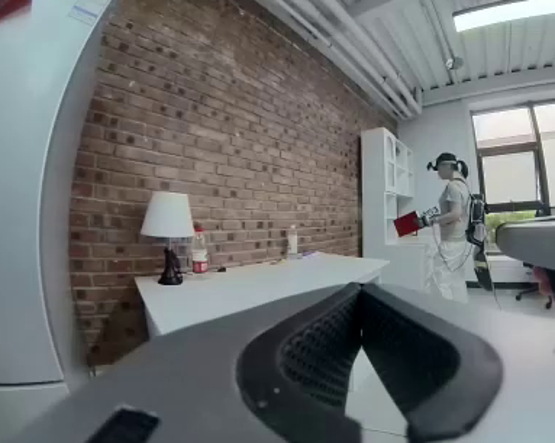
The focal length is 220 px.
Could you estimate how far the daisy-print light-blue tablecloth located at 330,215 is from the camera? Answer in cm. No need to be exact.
Can't see any daisy-print light-blue tablecloth

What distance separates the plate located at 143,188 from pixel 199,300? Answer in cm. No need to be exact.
Not in the image

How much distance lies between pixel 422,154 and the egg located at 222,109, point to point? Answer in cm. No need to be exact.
No egg visible

